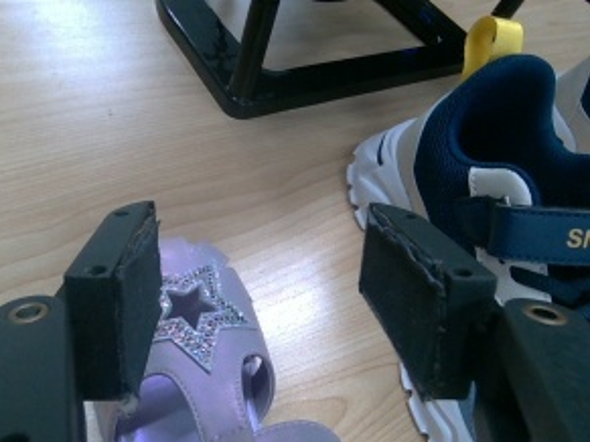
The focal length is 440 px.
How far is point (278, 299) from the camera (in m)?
0.224
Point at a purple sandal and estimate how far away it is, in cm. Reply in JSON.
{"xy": [205, 376], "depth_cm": 14.1}
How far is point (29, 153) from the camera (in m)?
0.243
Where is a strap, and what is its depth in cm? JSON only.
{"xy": [532, 234], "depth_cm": 16.0}
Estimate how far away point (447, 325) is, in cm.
7.7
